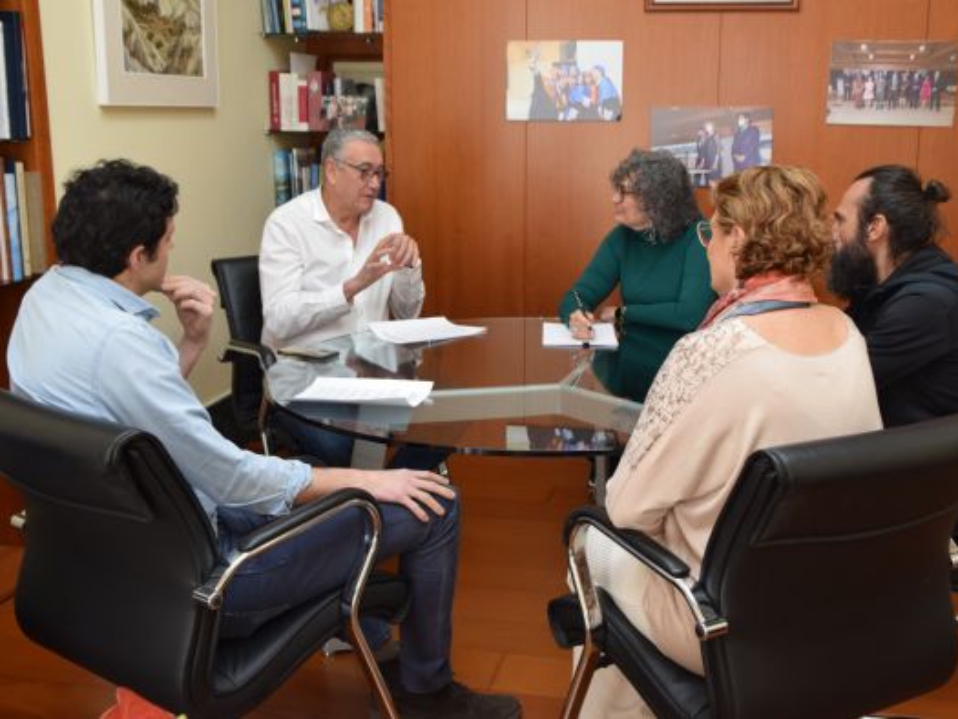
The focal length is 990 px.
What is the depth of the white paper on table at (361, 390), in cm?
230.7
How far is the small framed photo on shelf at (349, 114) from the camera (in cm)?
444.1
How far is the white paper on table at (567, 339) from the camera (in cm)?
299.5
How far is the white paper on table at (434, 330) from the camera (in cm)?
301.2
